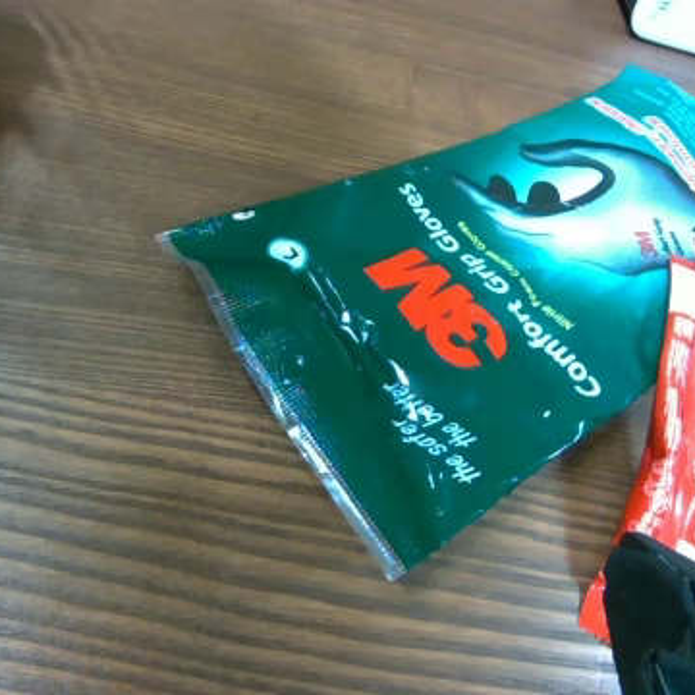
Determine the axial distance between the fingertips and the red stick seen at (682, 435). 0.107 meters
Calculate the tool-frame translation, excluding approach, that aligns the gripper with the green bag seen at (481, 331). Right by 0.069 meters; down by 0.020 meters
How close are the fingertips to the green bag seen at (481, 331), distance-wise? 0.151 meters
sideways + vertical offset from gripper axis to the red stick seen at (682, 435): Right by 0.135 meters; down by 0.047 meters
